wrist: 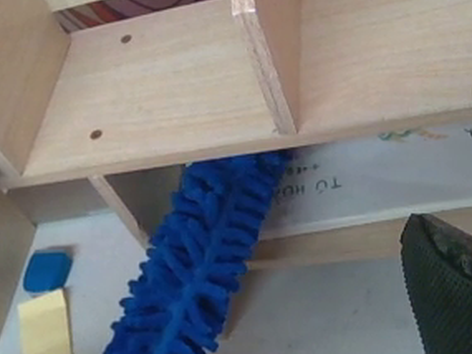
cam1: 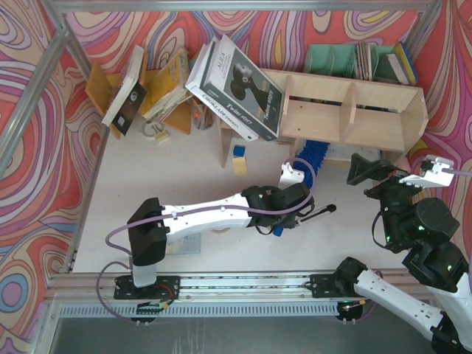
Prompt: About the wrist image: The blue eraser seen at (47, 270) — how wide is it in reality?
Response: 49mm.

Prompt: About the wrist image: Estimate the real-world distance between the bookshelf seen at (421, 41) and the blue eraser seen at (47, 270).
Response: 468mm.

